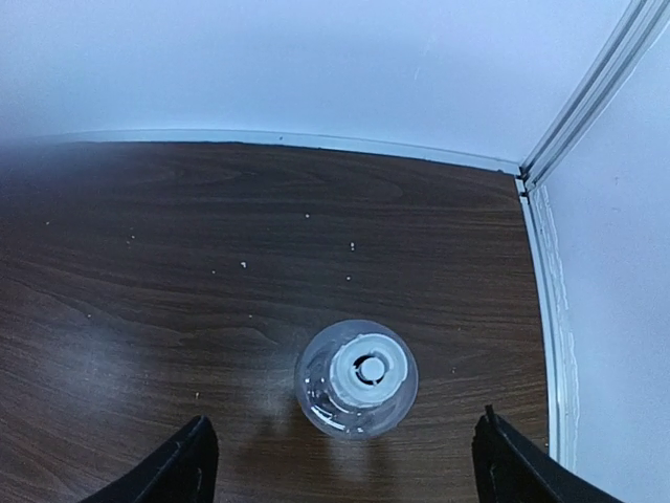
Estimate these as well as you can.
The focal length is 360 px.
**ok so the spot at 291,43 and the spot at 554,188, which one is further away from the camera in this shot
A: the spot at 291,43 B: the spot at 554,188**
B

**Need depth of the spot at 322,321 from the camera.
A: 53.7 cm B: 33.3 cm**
B

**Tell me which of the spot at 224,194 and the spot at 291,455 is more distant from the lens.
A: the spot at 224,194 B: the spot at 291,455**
A

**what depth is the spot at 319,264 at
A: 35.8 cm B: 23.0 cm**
A

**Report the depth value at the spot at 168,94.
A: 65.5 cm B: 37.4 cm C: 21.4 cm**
B

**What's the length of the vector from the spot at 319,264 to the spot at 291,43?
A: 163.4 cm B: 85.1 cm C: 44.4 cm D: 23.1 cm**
D

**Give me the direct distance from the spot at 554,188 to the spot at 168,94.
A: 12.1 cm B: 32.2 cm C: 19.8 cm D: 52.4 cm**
D

